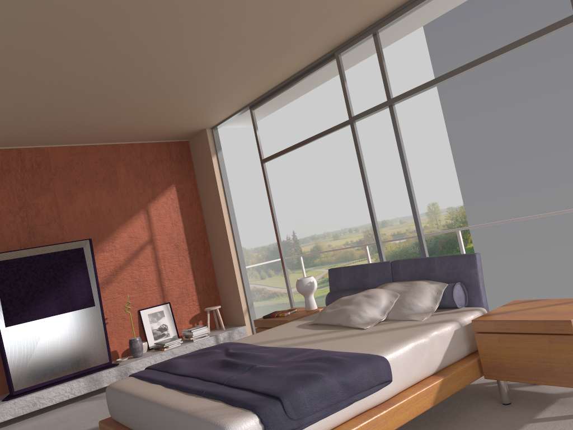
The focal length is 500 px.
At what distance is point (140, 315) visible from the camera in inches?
264

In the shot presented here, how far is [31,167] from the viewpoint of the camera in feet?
20.5

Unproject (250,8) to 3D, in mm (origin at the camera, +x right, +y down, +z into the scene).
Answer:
(-283, -1618, 3895)

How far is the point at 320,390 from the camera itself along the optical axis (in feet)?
8.22

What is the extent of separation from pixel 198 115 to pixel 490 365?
4.69m

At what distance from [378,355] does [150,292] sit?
4.69 metres

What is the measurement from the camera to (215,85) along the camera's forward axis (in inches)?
215

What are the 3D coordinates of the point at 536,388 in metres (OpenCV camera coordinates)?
(1.69, 1.17, 3.35)

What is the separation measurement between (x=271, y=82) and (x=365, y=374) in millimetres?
3934

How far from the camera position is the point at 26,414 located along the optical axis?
5.65 meters

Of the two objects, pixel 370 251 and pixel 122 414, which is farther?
pixel 370 251

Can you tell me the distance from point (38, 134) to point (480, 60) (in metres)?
4.88

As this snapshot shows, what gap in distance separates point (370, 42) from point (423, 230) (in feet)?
64.4

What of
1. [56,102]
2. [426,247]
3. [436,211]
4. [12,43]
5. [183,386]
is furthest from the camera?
[436,211]

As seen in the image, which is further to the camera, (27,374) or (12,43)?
(27,374)

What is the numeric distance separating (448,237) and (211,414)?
22746 mm

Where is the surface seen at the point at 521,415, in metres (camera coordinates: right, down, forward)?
(1.41, 1.21, 2.99)

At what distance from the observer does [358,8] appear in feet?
14.1

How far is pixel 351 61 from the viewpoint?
18.5 feet

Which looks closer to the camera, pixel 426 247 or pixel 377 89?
pixel 426 247

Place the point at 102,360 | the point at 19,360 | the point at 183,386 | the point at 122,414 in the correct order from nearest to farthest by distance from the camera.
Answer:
the point at 183,386
the point at 122,414
the point at 19,360
the point at 102,360

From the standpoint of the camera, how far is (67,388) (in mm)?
5542

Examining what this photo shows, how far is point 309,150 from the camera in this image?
24148mm
